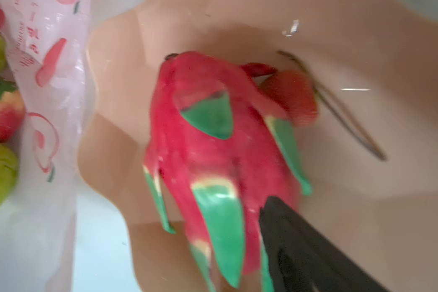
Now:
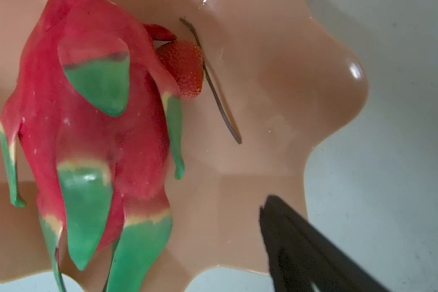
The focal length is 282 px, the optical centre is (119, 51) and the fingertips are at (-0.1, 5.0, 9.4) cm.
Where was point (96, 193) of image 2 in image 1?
[228, 208]
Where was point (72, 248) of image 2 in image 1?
[220, 264]
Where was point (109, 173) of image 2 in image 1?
[234, 189]
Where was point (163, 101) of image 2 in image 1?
[268, 123]
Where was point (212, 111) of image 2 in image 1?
[340, 133]
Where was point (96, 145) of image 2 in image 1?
[218, 166]
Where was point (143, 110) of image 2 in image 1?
[253, 133]
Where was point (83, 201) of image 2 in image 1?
[219, 215]
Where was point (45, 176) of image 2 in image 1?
[185, 201]
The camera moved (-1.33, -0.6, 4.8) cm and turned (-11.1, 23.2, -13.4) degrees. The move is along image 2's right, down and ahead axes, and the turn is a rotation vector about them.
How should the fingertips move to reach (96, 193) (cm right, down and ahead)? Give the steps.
Match in image 1: (228, 208)
Lens distortion: small
Without the rotation = (228, 208) rotated by (11.1, -23.2, 13.4) degrees = (78, 143)
Parallax in y = 143 - 193 = -50 px
Pixels from centre = 143 - 51 = 92 px
Depth = (focal length * move down - pixels from centre * move ahead) / parallax = (282 * (-0.6) - 92 * 4.8) / (-50) = (-169.2 - 441.6) / (-50) = -610.8 / (-50) = 12.2 cm
Right of the camera ≈ -1.0 cm
Down from the camera ≈ 5.8 cm
Offset = (right, down, depth) - fingertips = (-1.0, 5.8, 12.2) - (-0.1, 5.0, 9.4) = (-0.9, 0.8, 2.8) cm
Between the fingers? no
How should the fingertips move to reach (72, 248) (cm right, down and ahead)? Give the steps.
Match in image 1: (220, 264)
Lens distortion: small
Without the rotation = (220, 264) rotated by (11.1, -23.2, 13.4) degrees = (59, 187)
Parallax in y = 187 - 248 = -61 px
Pixels from centre = 187 - 51 = 136 px
Depth = (focal length * move down - pixels from centre * move ahead) / parallax = (282 * (-0.6) - 136 * 4.8) / (-61) = (-169.2 - 652.8) / (-61) = -822 / (-61) = 13.5 cm
Right of the camera ≈ -2.3 cm
Down from the camera ≈ 8.8 cm
Offset = (right, down, depth) - fingertips = (-2.3, 8.8, 13.5) - (-0.1, 5.0, 9.4) = (-2.2, 3.8, 4.1) cm
Between the fingers? no
